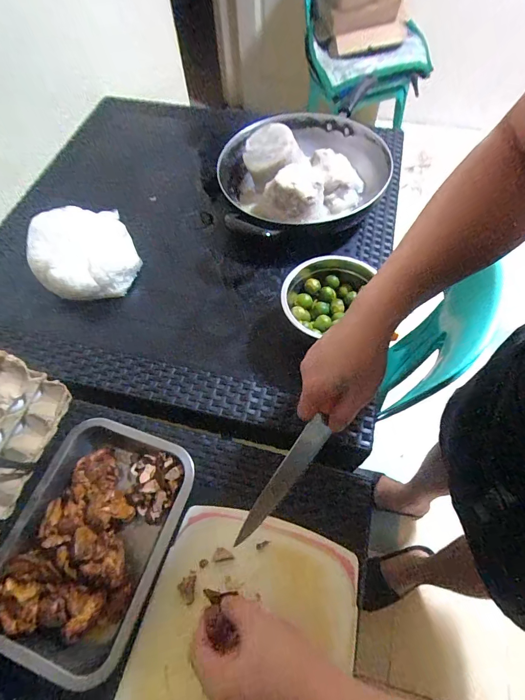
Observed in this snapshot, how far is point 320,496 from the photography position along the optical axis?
1.576 ft

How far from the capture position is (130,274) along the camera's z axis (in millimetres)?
647

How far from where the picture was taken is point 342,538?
17.91 inches

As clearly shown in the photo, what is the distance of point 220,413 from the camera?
540mm

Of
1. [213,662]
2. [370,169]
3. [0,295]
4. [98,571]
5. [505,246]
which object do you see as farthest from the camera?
[370,169]

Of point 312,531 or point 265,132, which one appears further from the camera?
point 265,132

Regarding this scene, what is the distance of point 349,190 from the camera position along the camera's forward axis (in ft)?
2.405

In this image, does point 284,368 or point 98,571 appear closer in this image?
point 98,571

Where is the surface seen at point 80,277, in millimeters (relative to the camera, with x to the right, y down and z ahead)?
(-302, -120, 598)

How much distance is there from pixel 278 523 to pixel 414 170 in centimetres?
197.5

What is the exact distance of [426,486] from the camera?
3.264 feet

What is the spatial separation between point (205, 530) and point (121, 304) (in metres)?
0.404

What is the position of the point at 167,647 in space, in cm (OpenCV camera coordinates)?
(-10.6, 33.3, 40.3)

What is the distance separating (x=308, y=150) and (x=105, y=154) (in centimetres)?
49.2

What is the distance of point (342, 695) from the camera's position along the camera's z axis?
0.914 feet

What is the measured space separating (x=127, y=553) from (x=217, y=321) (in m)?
0.363

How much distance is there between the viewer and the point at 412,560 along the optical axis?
0.993 metres

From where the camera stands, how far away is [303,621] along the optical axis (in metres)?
0.404

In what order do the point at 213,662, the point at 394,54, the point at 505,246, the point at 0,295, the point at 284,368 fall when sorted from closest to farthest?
the point at 213,662 < the point at 505,246 < the point at 284,368 < the point at 0,295 < the point at 394,54

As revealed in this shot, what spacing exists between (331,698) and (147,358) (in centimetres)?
46.9

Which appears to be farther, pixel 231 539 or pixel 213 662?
pixel 231 539

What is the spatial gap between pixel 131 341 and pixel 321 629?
0.480 m

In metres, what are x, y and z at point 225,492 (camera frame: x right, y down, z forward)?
(-0.050, 0.190, 0.483)
